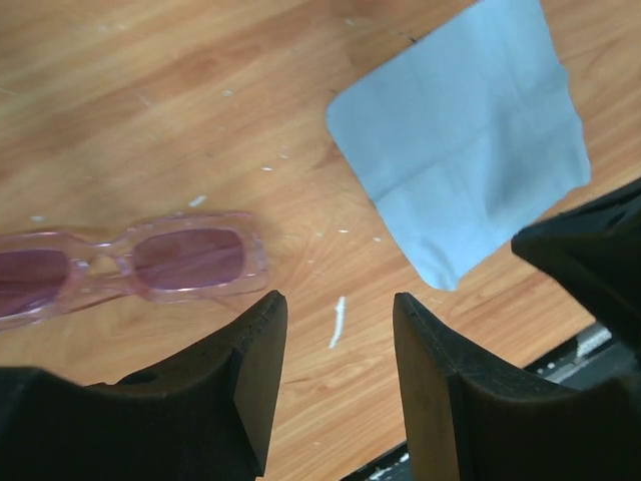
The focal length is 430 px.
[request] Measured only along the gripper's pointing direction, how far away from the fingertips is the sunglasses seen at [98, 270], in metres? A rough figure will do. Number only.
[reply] 0.04
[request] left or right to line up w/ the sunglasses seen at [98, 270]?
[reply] left
